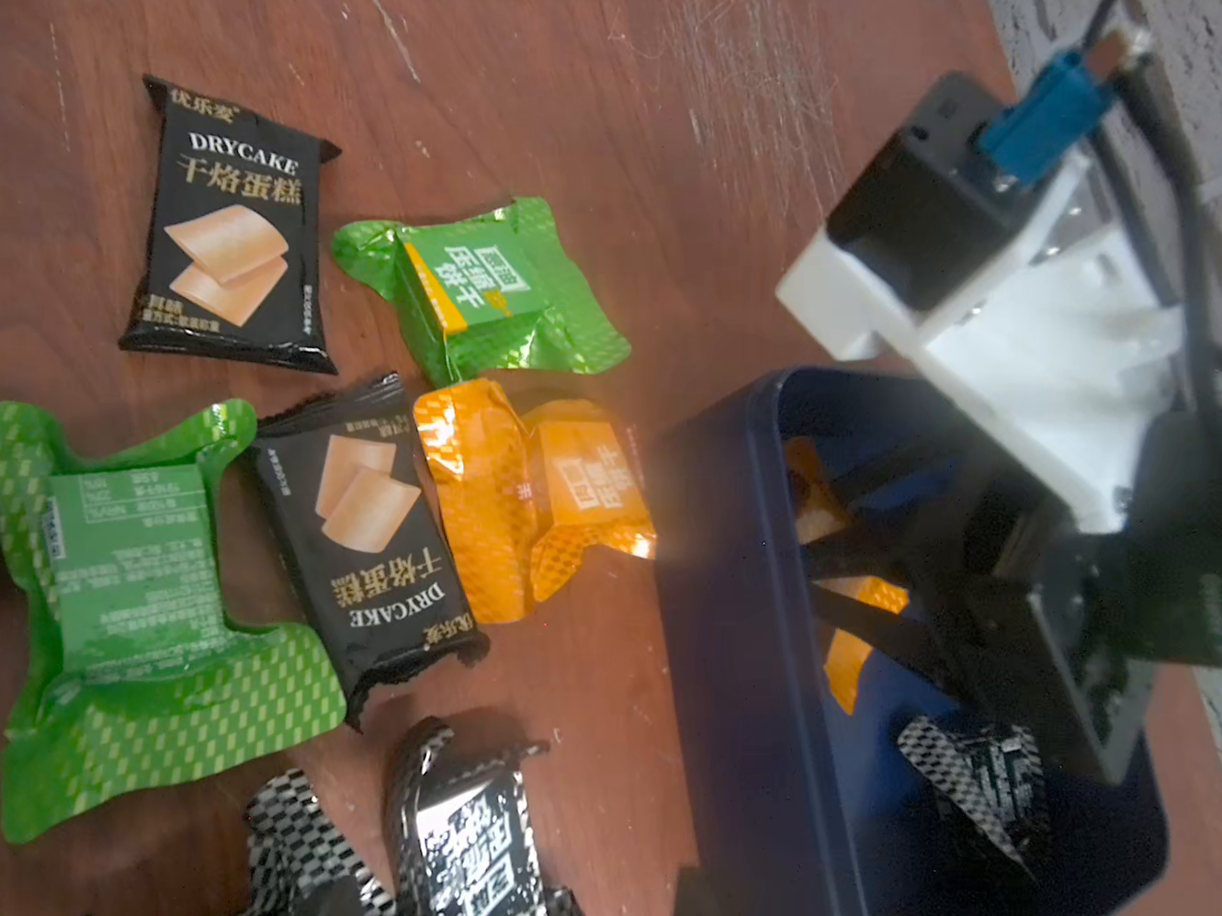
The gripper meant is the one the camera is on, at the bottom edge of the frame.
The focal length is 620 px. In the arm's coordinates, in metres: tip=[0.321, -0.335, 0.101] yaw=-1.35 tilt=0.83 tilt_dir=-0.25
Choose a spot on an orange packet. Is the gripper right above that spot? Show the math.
Orange packet: at (539, 478)
Spot straight below the gripper: (406, 826)
Offset right in the picture ≈ 0.038 m
Offset up in the picture ≈ 0.090 m
Picture right, in the arm's axes = (cos(yaw), sin(yaw)) = (cos(-1.35), sin(-1.35)) = (0.219, -0.976)
Picture up, in the arm's axes = (-sin(yaw), cos(yaw)) = (0.976, 0.219)
Move = offset right · picture right + offset up · picture up = 0.038 · (0.219, -0.976) + 0.090 · (0.976, 0.219) = (0.096, -0.017) m
Target = tip + move = (0.321, -0.335) + (0.096, -0.017) = (0.417, -0.352) m
Length of the move = √(0.096² + (-0.017)²) = 0.097 m
Lined up (within 0.02 m)? 0.097 ≥ 0.02, so no
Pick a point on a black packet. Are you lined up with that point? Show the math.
Black packet: at (233, 252)
Spot straight below the gripper: (406, 826)
Offset right in the picture ≈ -0.052 m
Offset up in the picture ≈ 0.139 m
Picture right, in the arm's axes = (cos(yaw), sin(yaw)) = (cos(-1.35), sin(-1.35)) = (0.219, -0.976)
Picture up, in the arm's axes = (-sin(yaw), cos(yaw)) = (0.976, 0.219)
Move = offset right · picture right + offset up · picture up = -0.052 · (0.219, -0.976) + 0.139 · (0.976, 0.219) = (0.124, 0.081) m
Target = tip + move = (0.321, -0.335) + (0.124, 0.081) = (0.445, -0.254) m
Length of the move = √(0.124² + 0.081²) = 0.148 m
Lined up (within 0.02 m)? 0.148 ≥ 0.02, so no
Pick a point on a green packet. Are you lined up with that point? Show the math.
Green packet: at (484, 287)
Spot straight below the gripper: (406, 826)
Offset right in the picture ≈ 0.019 m
Offset up in the picture ≈ 0.146 m
Picture right, in the arm's axes = (cos(yaw), sin(yaw)) = (cos(-1.35), sin(-1.35)) = (0.219, -0.976)
Picture up, in the arm's axes = (-sin(yaw), cos(yaw)) = (0.976, 0.219)
Move = offset right · picture right + offset up · picture up = 0.019 · (0.219, -0.976) + 0.146 · (0.976, 0.219) = (0.147, 0.013) m
Target = tip + move = (0.321, -0.335) + (0.147, 0.013) = (0.468, -0.322) m
Length of the move = √(0.147² + 0.013²) = 0.148 m
Lined up (within 0.02 m)? 0.148 ≥ 0.02, so no
